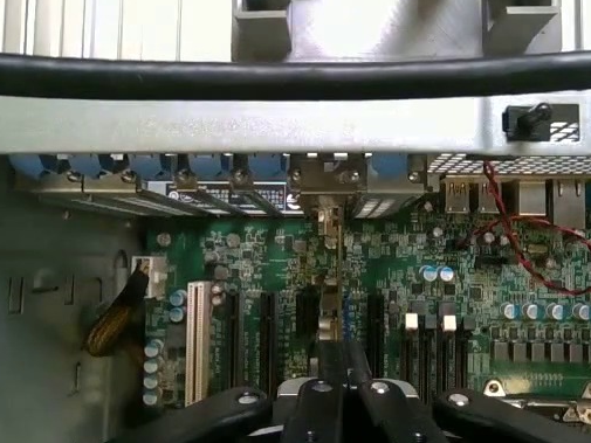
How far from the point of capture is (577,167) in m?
0.207

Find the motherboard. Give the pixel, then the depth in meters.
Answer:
(493, 290), 0.260 meters

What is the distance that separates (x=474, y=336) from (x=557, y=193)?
90mm

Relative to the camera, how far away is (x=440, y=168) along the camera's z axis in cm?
21.8

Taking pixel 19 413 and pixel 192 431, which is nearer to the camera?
pixel 192 431

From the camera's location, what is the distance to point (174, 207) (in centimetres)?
22.6

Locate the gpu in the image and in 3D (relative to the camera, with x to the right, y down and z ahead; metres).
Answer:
(329,295), at (0.020, 0.043, 0.265)

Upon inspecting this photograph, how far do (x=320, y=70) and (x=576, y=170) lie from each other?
0.163m

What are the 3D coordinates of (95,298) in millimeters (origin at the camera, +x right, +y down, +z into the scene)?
(-102, 39, 234)

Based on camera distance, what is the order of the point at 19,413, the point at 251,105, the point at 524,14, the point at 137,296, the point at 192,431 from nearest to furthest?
1. the point at 192,431
2. the point at 251,105
3. the point at 19,413
4. the point at 137,296
5. the point at 524,14

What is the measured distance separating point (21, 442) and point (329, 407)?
14.3 centimetres

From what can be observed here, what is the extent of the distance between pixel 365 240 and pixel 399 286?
33mm

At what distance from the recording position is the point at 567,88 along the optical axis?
11.1cm

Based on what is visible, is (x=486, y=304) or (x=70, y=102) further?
(x=486, y=304)

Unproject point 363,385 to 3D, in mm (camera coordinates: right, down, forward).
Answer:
(18, 43, 120)

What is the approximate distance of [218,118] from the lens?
12.3cm

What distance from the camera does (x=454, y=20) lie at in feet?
0.950

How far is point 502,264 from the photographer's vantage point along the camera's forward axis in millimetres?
257

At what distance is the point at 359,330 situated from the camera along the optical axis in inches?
10.38

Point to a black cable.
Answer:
(306,74)
